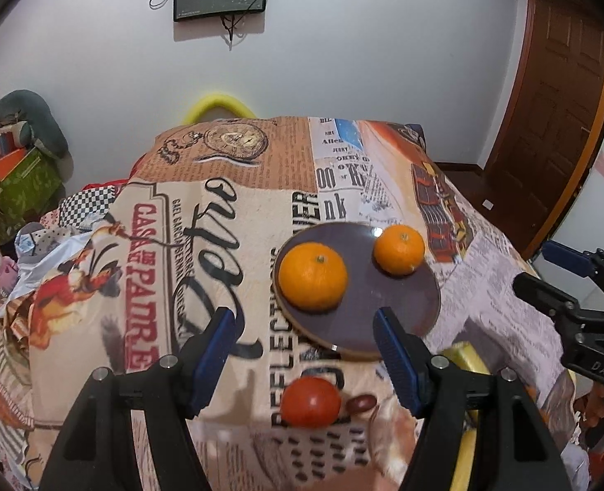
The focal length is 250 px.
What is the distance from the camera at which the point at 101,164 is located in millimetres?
1010

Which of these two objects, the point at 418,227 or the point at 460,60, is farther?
the point at 460,60

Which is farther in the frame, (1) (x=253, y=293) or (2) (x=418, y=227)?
(2) (x=418, y=227)

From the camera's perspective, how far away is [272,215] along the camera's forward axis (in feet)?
1.19

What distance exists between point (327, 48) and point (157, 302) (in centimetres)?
128.9

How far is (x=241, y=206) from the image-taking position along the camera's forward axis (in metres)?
0.36

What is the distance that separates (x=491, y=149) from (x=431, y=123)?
0.74m

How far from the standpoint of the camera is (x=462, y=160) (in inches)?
69.26

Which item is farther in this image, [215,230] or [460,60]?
[460,60]

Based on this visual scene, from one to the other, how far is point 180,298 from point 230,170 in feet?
0.76

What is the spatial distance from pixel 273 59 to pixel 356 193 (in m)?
0.99

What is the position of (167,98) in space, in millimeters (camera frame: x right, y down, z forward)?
(-642, -696, 933)

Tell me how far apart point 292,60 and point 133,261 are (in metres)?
1.17

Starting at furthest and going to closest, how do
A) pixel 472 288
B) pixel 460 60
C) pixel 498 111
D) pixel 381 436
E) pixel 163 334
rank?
pixel 498 111, pixel 460 60, pixel 472 288, pixel 163 334, pixel 381 436

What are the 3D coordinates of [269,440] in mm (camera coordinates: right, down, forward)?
(-28, 162, 164)

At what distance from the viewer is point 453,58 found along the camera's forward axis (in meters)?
1.07

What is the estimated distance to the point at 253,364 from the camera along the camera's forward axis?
8.34 inches

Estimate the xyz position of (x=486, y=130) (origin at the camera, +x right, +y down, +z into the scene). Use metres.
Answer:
(1.553, -0.974, 1.565)

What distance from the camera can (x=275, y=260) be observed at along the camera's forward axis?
28.1cm

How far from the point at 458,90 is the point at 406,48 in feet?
1.82

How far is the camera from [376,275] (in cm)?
29.6

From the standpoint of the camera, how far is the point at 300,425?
160 mm

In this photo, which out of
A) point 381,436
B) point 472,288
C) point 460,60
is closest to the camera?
point 381,436
